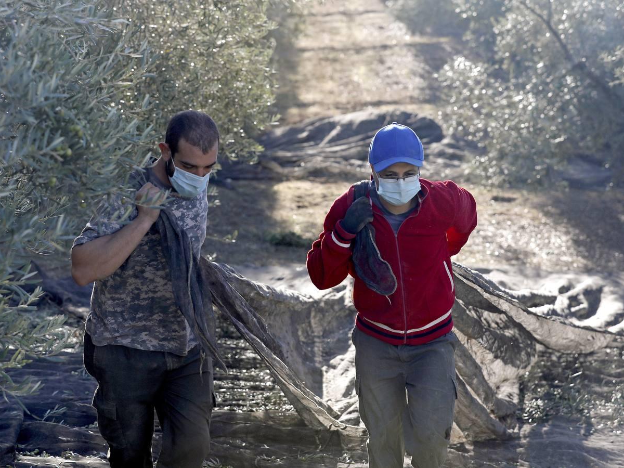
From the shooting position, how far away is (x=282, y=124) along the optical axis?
1572 inches

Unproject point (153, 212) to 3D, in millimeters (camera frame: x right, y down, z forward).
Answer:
(-654, -87, 6033)

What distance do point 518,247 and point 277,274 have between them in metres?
7.37

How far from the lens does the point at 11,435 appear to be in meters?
8.81

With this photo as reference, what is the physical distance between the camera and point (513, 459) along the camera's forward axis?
9.61m

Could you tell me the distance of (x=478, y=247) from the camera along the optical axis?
23.0 meters

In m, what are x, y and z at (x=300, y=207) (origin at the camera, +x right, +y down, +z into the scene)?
(-0.22, -0.48, 27.03)

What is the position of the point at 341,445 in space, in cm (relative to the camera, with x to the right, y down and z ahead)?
(20, 138, 959)

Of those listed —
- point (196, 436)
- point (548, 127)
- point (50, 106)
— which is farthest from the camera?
point (548, 127)

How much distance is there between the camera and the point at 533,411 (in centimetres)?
1125

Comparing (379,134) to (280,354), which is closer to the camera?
(379,134)

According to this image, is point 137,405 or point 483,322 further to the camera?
point 483,322

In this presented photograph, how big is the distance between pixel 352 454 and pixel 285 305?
60.3 inches

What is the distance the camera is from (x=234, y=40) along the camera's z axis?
1417 cm

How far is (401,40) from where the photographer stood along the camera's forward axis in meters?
57.7

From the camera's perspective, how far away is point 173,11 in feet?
41.7

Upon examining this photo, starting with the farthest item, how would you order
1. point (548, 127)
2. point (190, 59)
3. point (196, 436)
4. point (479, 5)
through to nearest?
1. point (479, 5)
2. point (548, 127)
3. point (190, 59)
4. point (196, 436)

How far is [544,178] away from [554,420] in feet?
58.2

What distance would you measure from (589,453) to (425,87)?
122 feet

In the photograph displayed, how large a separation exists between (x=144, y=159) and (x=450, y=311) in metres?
2.38

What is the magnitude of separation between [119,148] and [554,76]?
2171 cm

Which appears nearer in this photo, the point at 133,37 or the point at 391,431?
the point at 391,431

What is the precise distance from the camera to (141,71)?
24.6 ft
